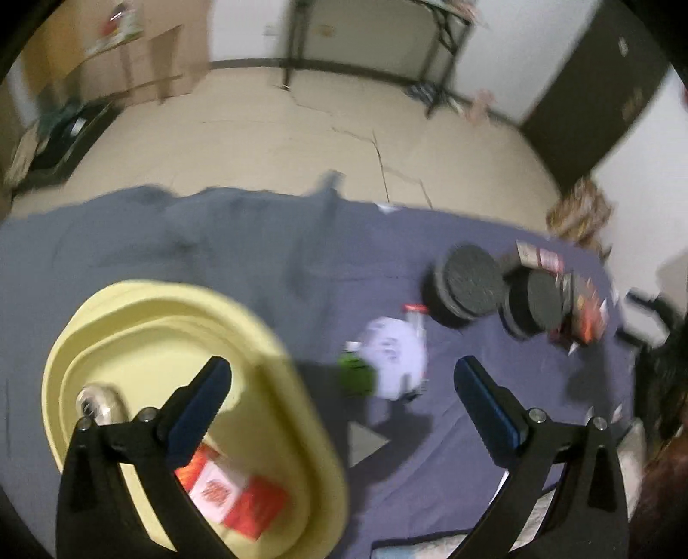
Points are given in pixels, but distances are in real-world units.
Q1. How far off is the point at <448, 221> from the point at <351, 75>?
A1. 76.6 inches or so.

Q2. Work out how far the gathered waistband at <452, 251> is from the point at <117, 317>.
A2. This photo doesn't show any gathered waistband.

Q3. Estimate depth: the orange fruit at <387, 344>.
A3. I can't spot any orange fruit.

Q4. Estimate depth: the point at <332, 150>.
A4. Roughly 43.5 inches.

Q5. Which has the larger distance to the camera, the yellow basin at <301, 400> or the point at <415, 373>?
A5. The point at <415, 373> is deeper.

